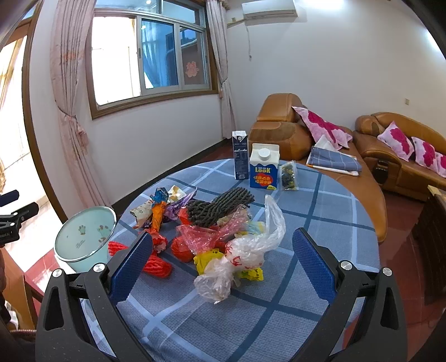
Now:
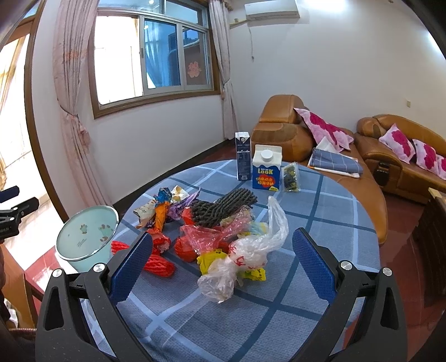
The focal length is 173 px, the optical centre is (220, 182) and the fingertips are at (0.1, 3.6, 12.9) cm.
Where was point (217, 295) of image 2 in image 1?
[213, 295]
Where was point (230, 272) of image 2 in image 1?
[227, 272]
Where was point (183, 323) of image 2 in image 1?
[180, 324]
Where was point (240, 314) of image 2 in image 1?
[238, 314]
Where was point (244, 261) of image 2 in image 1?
[241, 261]
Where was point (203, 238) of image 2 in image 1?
[199, 238]
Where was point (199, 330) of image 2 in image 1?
[196, 331]
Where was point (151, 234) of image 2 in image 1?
[150, 234]
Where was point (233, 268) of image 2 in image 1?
[230, 268]
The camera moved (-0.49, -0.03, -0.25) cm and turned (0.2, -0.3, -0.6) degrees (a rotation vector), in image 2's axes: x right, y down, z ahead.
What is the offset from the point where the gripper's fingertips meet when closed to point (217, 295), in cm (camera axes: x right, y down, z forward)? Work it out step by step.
Same point in image 1: (213, 295)
Lens distortion: too large to triangulate
Depth by eye: about 17.6 cm
Right of the camera: about -0.4 cm
Down from the camera: about 13.6 cm
From the fingertips = (right, down, depth) - fingertips = (-0.4, 13.6, 17.6) - (0.1, 3.6, 12.9) = (-0.5, 10.0, 4.7) cm
If I closed now, would that point be between the fingertips? no
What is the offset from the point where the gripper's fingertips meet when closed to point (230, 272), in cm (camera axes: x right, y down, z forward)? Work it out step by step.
Same point in image 1: (227, 272)
Lens distortion: too large to triangulate
Depth by eye: about 20.0 cm
Right of the camera: about 1.3 cm
Down from the camera: about 11.5 cm
From the fingertips = (right, down, depth) - fingertips = (1.3, 11.5, 20.0) - (0.1, 3.6, 12.9) = (1.2, 7.9, 7.1) cm
If I closed now, would that point be between the fingertips? no
